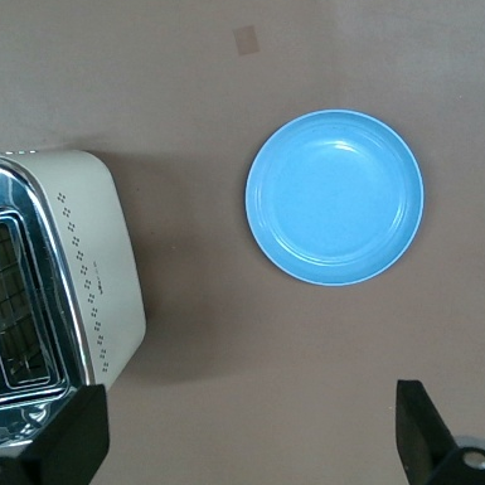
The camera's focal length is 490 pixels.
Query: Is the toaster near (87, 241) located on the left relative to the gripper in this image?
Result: yep
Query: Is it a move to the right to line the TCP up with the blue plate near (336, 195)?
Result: yep
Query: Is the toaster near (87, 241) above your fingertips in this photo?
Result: yep
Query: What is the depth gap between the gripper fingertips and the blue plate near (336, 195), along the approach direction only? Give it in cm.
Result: 40 cm
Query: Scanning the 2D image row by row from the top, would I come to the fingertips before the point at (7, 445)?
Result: yep
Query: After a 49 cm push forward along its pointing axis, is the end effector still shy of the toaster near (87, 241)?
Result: nope
